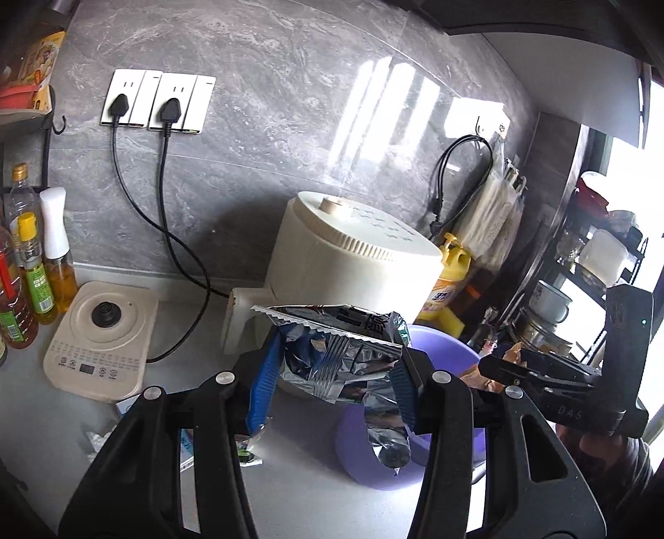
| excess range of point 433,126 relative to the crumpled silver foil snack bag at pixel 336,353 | 0.336 m |
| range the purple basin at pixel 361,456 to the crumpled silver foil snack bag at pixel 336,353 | 0.210 m |
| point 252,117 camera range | 0.324 m |
